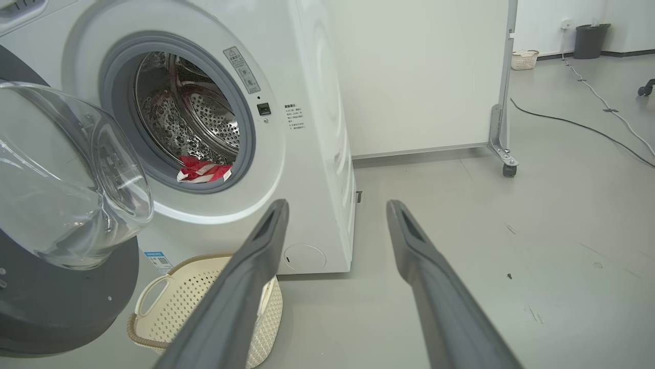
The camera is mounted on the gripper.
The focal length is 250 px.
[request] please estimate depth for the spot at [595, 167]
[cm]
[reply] It's about 84.1 centimetres away.
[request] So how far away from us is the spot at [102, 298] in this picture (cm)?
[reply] Depth: 34.2 centimetres.
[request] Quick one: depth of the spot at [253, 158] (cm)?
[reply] Estimated at 51.6 centimetres.
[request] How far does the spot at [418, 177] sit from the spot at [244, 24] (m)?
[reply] approx 0.843 metres
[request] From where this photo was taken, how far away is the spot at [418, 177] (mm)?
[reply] The camera is 1024 millimetres from the spot at [418, 177].
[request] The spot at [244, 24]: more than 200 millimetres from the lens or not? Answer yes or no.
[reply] Yes.
